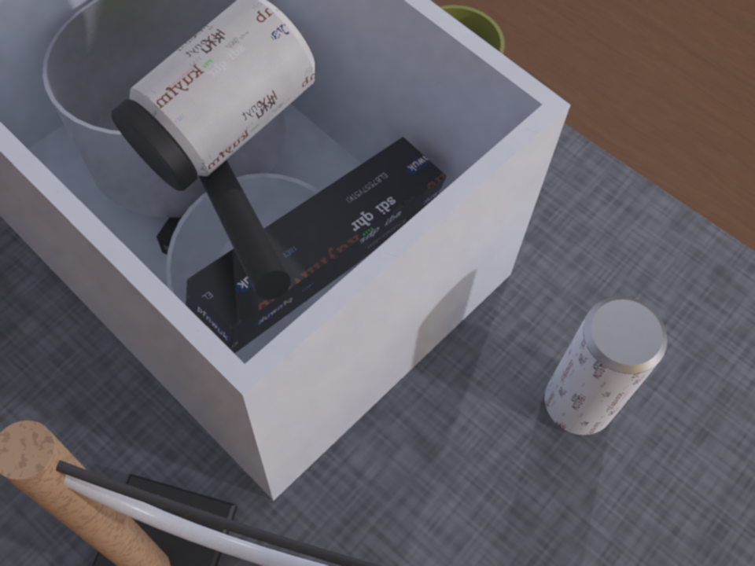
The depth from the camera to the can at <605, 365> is 22in.
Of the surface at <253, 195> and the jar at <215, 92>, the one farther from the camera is the surface at <253, 195>.
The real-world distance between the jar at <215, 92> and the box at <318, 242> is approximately 5in.
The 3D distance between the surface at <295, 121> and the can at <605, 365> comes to 15in.
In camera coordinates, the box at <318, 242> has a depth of 24in.
